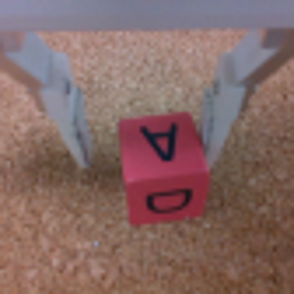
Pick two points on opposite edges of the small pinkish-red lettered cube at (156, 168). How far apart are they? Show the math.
True span ≈ 3.6 cm
Edges: (123, 173), (203, 163)
Apparent span = sqrt((203 - 123)^2 + (173 - 163)^2) = 81 px
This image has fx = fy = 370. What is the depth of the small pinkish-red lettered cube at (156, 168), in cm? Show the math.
Depth = focal length * true span / apparent span = 370 * 3.6 / 81 = 16.4 cm
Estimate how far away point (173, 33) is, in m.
0.269
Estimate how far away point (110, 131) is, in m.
0.211
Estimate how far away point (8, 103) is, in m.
0.224
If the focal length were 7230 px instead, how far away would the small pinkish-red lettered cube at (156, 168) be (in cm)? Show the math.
Depth = focal length * true span / apparent span = 7230 * 3.6 / 81 = 321.3 cm
